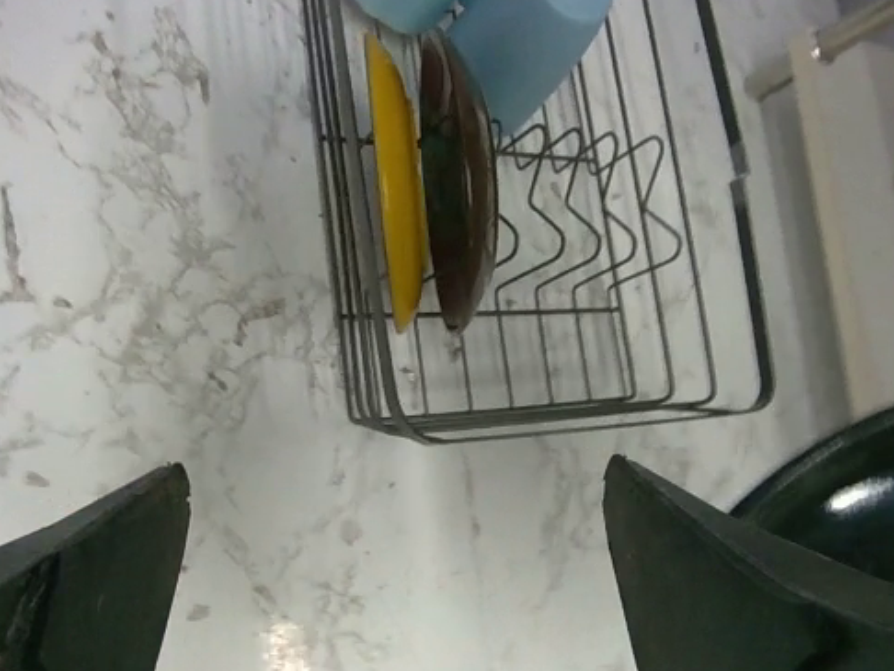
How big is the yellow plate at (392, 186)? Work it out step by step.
Real span: about 12.2 cm
Edge pixels: (386, 50), (412, 317)
Apparent span = sqrt((412 - 386)^2 + (317 - 50)^2) = 268 px
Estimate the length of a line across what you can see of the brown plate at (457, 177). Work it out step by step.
Real span: about 12.8 cm
Edge pixels: (447, 41), (471, 316)
Apparent span = sqrt((471 - 447)^2 + (316 - 41)^2) = 276 px
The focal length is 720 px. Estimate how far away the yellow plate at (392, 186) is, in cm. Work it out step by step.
Distance from the camera = focal length * real span / apparent span = 720 * 12.2 / 268 = 32.8 cm
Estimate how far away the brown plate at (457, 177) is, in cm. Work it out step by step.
Distance from the camera = focal length * real span / apparent span = 720 * 12.8 / 276 = 33.4 cm
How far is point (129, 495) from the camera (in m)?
0.122
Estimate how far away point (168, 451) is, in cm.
37.7
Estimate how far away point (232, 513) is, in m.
0.387
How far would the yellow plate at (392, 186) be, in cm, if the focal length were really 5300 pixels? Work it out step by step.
Distance from the camera = focal length * real span / apparent span = 5300 * 12.2 / 268 = 241.3 cm
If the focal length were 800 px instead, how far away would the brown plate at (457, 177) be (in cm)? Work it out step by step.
Distance from the camera = focal length * real span / apparent span = 800 * 12.8 / 276 = 37.1 cm
